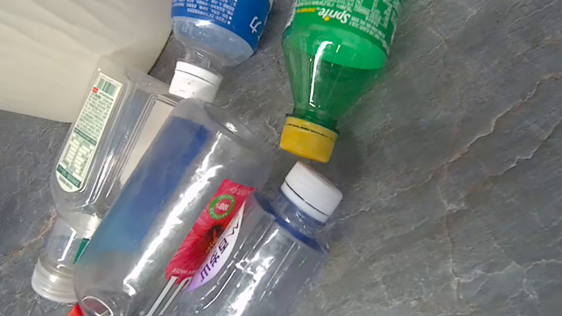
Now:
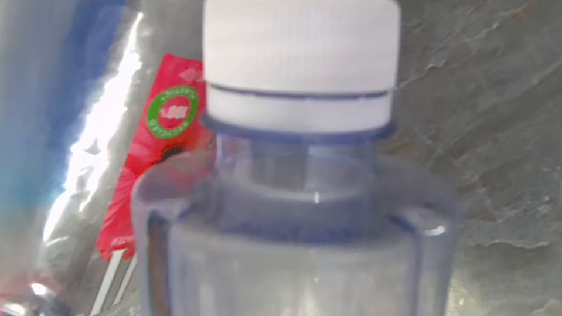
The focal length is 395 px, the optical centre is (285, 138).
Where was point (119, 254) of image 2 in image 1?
[174, 279]
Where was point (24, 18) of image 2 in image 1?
[164, 149]
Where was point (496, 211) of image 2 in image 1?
[388, 300]
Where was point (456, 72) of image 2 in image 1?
[374, 216]
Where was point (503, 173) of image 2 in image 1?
[394, 277]
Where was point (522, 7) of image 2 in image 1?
[408, 188]
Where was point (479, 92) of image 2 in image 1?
[384, 229]
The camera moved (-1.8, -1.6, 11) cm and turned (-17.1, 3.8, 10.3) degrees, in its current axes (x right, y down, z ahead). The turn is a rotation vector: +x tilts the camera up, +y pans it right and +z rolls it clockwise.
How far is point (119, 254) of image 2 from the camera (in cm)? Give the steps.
In image 1: (174, 279)
Lens distortion: small, but non-square pixels can throw off triangulation
Depth by eye ≈ 12.6 cm
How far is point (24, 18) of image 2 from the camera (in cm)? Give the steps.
In image 1: (164, 149)
Lens distortion: small, but non-square pixels can throw off triangulation
Depth by eye ≈ 10.7 cm
